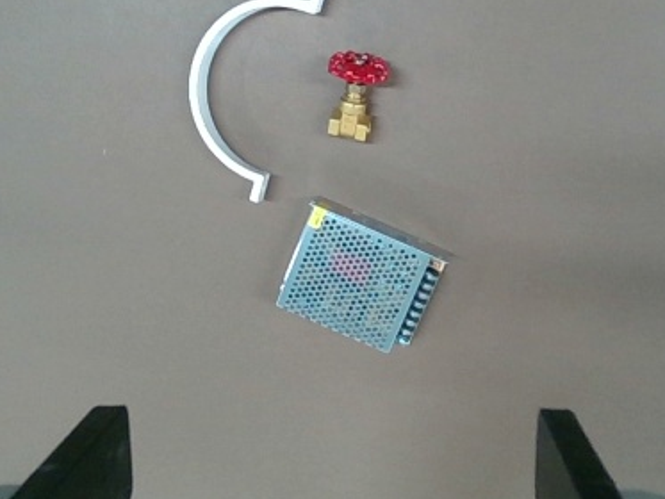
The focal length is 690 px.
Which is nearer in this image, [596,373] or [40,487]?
[40,487]

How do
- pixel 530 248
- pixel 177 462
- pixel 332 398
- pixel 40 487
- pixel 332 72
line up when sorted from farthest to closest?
pixel 177 462, pixel 332 398, pixel 530 248, pixel 332 72, pixel 40 487

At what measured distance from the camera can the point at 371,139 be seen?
0.61 m

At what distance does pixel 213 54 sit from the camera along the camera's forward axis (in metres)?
0.61

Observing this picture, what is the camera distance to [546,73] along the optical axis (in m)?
0.57

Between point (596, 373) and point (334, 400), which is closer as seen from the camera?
point (596, 373)

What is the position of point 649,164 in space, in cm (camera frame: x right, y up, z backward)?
(27.2, 7.2, -57.1)

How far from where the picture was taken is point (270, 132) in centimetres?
62.5

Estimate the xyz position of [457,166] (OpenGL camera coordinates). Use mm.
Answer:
(111, 74, -602)

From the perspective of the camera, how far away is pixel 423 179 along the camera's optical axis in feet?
2.00

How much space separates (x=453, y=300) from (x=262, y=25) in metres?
0.30

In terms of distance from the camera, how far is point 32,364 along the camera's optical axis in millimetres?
729

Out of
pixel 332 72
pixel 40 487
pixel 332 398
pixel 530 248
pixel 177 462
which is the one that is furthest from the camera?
pixel 177 462

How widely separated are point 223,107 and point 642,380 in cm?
45.4

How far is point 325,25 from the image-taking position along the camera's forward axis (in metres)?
0.59

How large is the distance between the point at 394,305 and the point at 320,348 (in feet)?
0.32

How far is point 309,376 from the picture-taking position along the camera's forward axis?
0.68 m

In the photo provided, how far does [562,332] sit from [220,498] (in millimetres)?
381

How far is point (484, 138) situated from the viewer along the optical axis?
0.59 metres

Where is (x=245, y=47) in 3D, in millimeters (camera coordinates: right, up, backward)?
(-78, 181, -609)

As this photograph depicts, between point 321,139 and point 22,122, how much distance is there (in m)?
0.29

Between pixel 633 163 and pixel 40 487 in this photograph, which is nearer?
pixel 40 487

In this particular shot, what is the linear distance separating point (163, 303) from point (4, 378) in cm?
19.5
